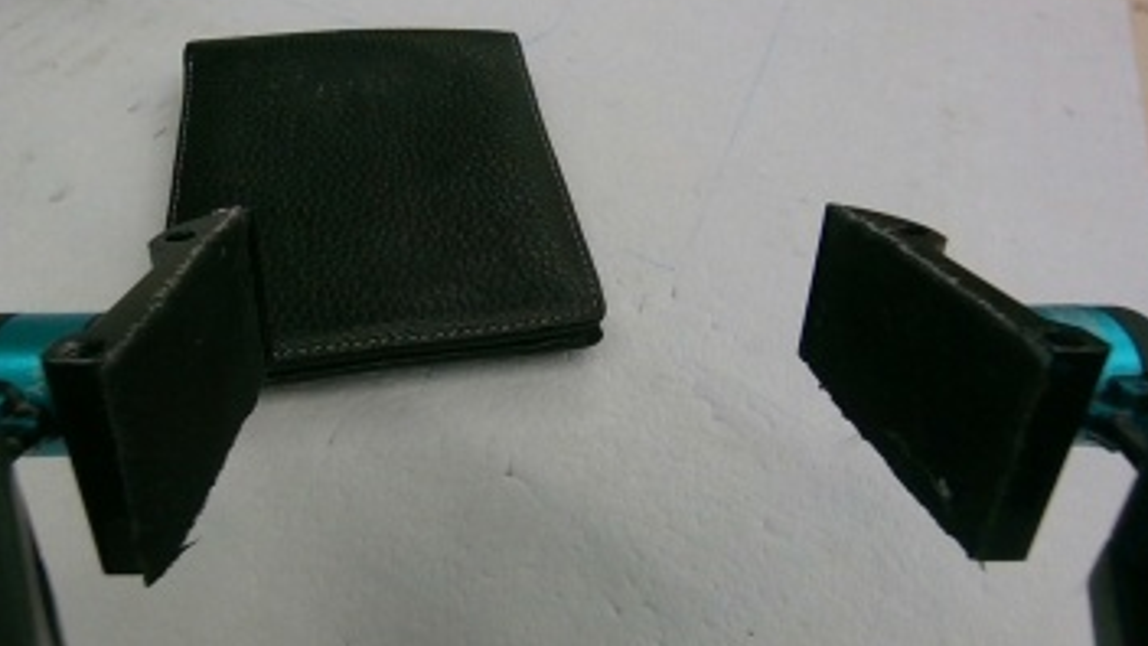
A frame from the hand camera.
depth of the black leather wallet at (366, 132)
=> roughly 18.4 centimetres
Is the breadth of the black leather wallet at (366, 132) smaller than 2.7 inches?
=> no
